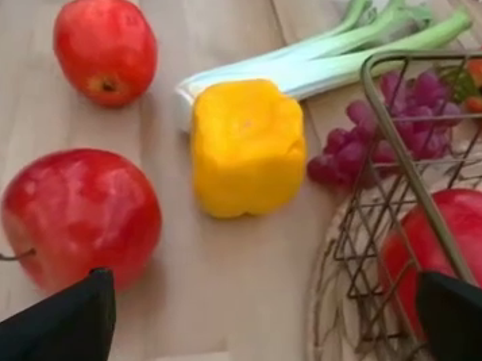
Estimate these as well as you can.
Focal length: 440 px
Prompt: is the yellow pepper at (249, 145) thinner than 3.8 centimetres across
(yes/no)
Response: no

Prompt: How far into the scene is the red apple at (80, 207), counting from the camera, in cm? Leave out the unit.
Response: 21

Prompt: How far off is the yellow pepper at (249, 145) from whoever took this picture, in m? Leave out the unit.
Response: 0.24

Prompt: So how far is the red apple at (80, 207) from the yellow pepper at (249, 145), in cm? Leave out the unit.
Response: 9

